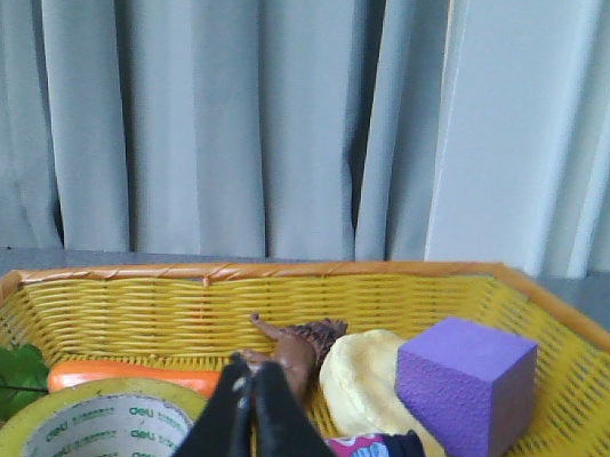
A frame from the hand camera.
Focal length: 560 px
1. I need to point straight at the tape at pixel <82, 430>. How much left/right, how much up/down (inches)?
Left: 3.6 inches / down: 5.1 inches
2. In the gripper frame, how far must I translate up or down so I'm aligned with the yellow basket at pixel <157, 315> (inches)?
Down: 5.0 inches
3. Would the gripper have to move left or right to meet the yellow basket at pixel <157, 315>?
Left
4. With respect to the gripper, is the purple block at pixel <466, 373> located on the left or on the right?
Right
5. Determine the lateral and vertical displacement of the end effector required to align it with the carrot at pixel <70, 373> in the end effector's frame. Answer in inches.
Left: 4.3 inches / down: 4.8 inches
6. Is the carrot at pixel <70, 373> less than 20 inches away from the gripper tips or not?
Yes
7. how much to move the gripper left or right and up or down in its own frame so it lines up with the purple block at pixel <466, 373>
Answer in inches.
Right: 4.7 inches / down: 3.9 inches
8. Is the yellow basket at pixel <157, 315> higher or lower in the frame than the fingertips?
Higher
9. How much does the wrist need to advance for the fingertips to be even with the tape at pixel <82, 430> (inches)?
6.2 inches
